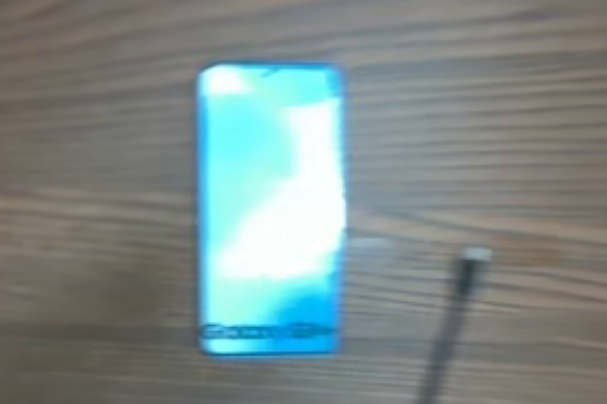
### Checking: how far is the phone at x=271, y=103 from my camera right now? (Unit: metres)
0.369 m

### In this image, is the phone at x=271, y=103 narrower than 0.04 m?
No

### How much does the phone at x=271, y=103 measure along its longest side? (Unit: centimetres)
15.8 cm

